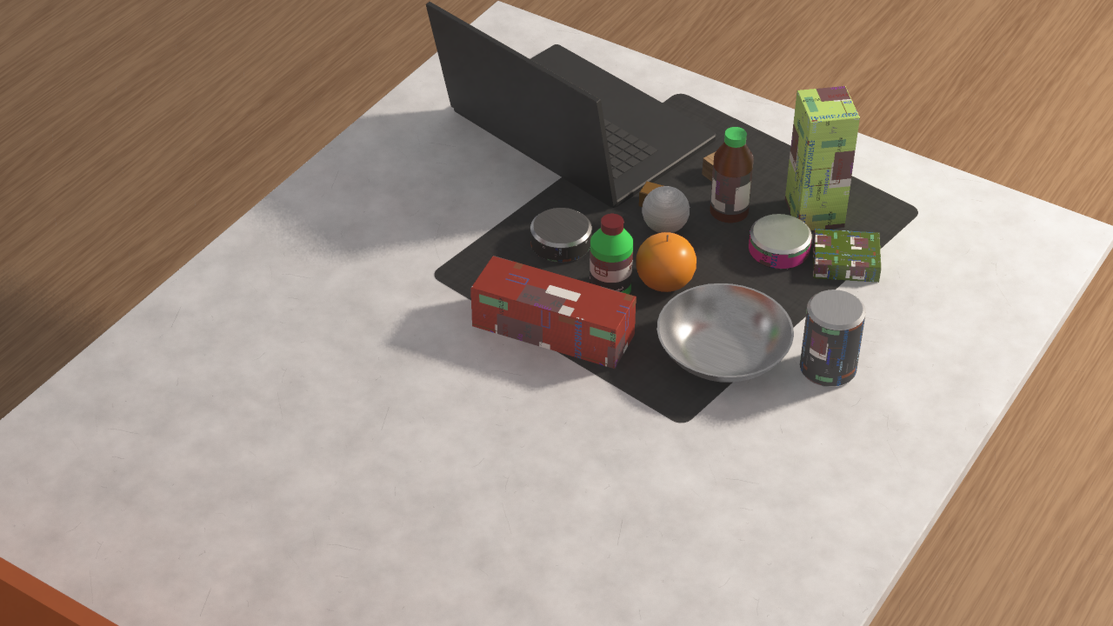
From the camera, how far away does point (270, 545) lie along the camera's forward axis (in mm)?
2220

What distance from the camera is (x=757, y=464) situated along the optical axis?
231.6 centimetres

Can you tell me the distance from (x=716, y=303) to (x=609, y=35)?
5.775 ft

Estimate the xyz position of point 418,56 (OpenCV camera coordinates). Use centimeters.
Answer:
(-30.1, -55.9, 408.3)

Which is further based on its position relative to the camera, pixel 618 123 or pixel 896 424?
pixel 618 123

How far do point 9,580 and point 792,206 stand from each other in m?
1.265

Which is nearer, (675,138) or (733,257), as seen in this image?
(733,257)

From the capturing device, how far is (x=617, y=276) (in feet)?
8.209

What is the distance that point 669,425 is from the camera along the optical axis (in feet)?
7.758

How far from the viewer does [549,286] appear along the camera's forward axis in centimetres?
245.0

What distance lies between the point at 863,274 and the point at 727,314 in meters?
0.208

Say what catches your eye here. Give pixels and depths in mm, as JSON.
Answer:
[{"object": "can", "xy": [832, 337], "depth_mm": 2351}]

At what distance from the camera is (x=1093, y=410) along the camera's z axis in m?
3.304

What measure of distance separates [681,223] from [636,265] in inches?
4.48

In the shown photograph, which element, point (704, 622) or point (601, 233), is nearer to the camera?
point (704, 622)

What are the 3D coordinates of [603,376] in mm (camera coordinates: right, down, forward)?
(60, 83, 2427)

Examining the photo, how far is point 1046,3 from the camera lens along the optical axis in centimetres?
424.0

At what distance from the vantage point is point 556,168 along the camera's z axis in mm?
2720
